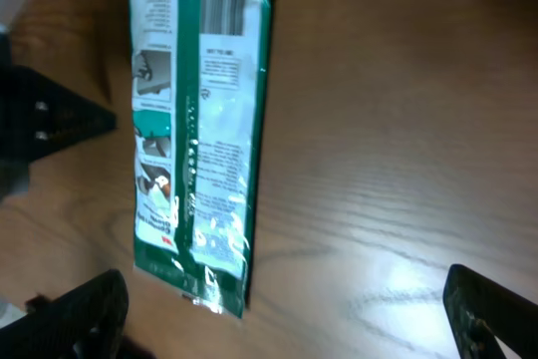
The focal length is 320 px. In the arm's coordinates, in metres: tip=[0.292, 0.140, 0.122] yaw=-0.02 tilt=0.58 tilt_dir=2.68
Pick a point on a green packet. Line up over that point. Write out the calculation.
Green packet: at (199, 38)
Spot straight below the gripper: (387, 197)
Offset right in the image ≈ -0.139 m
Offset up in the image ≈ 0.108 m
Image right, in the arm's axes = (cos(yaw), sin(yaw)) = (cos(-0.02), sin(-0.02)) = (1.000, -0.020)
Image up, in the arm's axes = (-sin(yaw), cos(yaw)) = (0.020, 1.000)
Move = offset right × image right + offset up × image up = -0.139 × (1.000, -0.020) + 0.108 × (0.020, 1.000) = (-0.137, 0.111) m
Goal = tip + move = (0.292, 0.140) + (-0.137, 0.111) = (0.155, 0.251) m
Length of the move = √((-0.137)² + 0.111²) = 0.176 m
Lined up before moving (within 0.02 m)? 0.176 ≥ 0.02, so no
